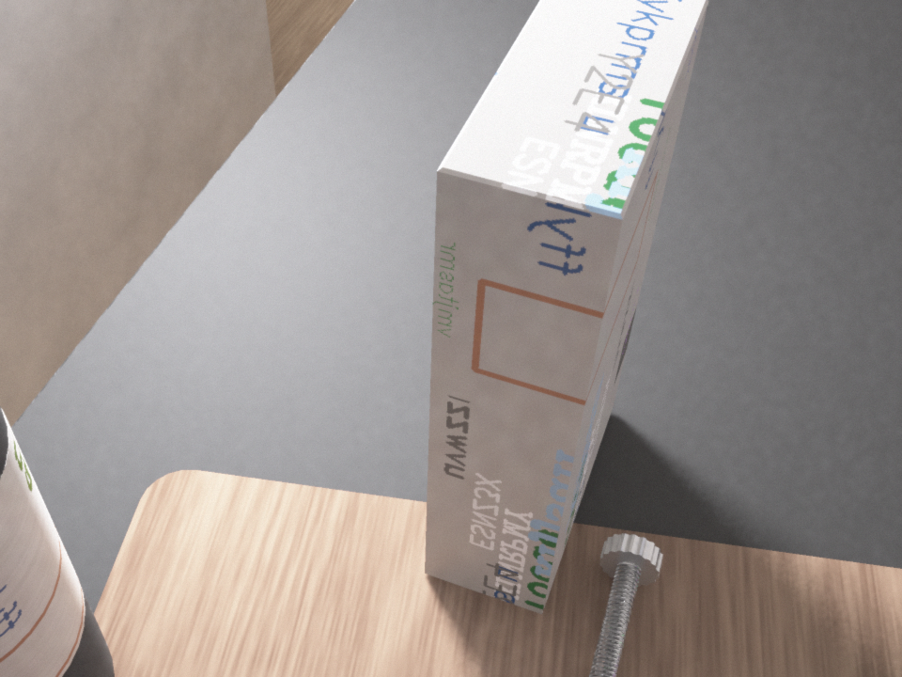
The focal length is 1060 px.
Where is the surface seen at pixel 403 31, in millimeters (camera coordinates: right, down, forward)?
(-25, -163, 562)

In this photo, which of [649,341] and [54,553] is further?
[649,341]

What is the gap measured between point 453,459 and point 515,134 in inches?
3.96

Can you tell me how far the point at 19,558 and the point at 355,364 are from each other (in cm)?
18.1

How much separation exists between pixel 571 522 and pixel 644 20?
0.16 metres

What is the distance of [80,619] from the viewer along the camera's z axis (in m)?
0.28

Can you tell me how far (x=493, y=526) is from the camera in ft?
1.01

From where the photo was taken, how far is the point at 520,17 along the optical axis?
1.888 ft

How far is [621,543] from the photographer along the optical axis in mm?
332

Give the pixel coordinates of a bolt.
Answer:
(628, 574)

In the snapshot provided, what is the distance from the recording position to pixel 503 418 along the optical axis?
0.27 metres

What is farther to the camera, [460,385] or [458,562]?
[458,562]

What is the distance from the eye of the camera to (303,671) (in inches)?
12.56

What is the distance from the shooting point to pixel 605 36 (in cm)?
25.6

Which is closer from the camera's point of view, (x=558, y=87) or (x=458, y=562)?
(x=558, y=87)

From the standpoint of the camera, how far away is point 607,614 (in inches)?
12.72

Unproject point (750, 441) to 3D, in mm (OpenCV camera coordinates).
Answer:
(109, 38, 386)

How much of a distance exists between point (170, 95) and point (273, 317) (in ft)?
1.79
